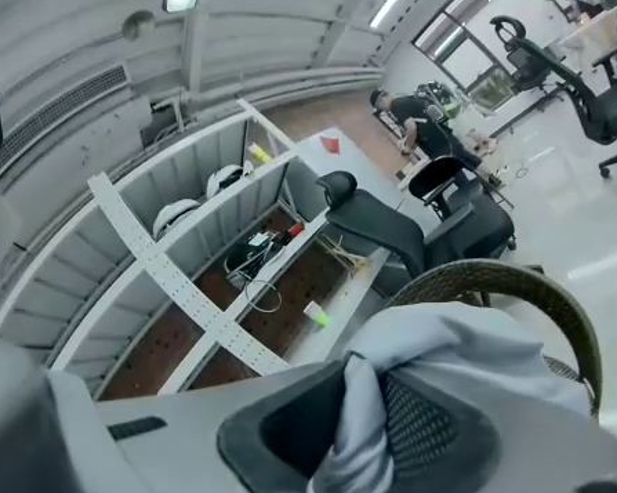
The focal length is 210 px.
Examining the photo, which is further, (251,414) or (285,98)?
(285,98)

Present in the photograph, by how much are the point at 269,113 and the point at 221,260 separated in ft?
5.97

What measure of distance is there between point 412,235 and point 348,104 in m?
2.95

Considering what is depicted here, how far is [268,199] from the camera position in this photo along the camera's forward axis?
5.289 ft

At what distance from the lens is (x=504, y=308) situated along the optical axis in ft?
2.39

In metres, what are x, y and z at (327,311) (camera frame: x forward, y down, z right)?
(1.223, 0.394, 0.108)

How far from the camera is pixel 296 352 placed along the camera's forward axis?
1.15 metres

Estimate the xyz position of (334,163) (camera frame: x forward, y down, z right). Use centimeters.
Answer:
(140.3, -58.0, 16.6)

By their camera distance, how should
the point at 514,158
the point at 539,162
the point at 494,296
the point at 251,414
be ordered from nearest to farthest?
1. the point at 251,414
2. the point at 494,296
3. the point at 539,162
4. the point at 514,158

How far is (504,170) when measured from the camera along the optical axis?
1.64 metres

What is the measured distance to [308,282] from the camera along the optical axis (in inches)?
66.29

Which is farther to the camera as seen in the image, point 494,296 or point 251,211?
point 251,211

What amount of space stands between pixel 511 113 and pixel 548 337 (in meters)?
4.17

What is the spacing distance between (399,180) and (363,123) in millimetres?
1121

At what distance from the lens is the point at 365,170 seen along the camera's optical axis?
4.909 feet

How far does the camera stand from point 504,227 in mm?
599

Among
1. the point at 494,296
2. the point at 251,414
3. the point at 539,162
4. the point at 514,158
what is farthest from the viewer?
the point at 514,158

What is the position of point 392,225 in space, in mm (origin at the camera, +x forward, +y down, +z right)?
(1023, -115, 436)

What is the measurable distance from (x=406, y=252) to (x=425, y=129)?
139.6cm

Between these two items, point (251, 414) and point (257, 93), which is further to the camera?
point (257, 93)

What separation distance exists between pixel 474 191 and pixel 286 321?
1.63 m

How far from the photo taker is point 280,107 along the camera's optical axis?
94.97 inches

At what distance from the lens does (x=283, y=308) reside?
60.89 inches
